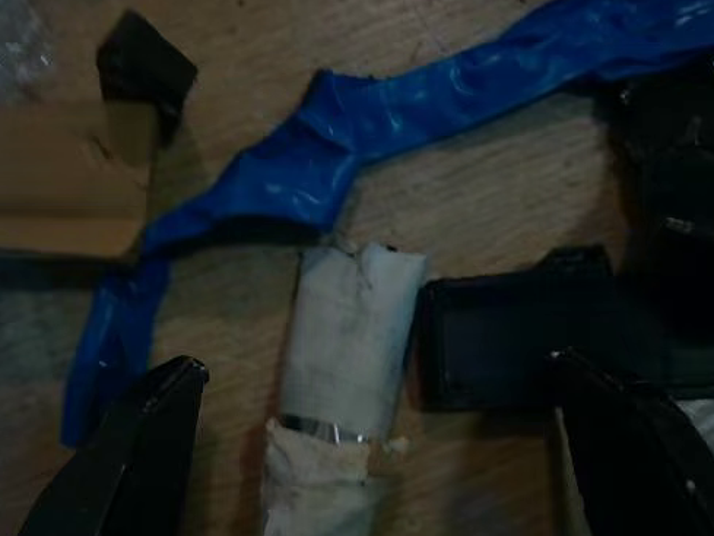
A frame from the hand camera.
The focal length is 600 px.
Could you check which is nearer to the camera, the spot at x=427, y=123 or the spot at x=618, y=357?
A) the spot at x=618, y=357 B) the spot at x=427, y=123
A) the spot at x=618, y=357
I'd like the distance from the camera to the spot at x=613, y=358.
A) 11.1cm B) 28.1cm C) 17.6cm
A) 11.1cm
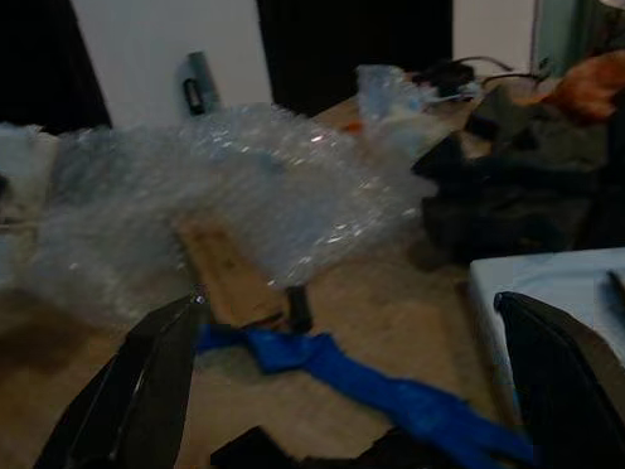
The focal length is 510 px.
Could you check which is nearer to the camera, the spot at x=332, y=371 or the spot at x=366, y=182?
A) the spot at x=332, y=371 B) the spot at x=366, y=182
A) the spot at x=332, y=371
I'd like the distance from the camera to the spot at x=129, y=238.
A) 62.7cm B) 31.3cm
B) 31.3cm
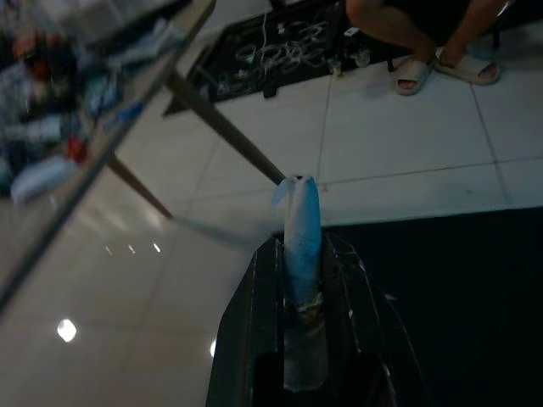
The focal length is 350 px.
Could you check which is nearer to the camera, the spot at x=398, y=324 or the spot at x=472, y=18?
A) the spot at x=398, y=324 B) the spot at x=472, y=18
A) the spot at x=398, y=324
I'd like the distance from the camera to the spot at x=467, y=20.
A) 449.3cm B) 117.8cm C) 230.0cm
B) 117.8cm
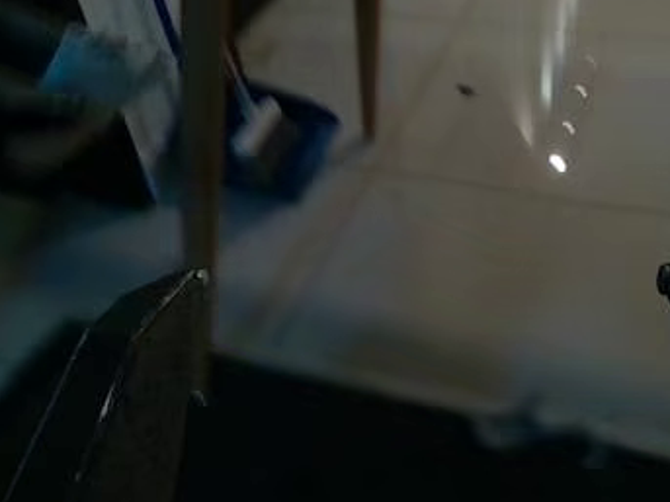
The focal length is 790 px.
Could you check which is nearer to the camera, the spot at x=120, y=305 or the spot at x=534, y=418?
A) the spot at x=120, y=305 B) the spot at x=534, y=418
A) the spot at x=120, y=305
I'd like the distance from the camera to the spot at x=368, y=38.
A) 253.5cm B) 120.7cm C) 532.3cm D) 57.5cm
B) 120.7cm
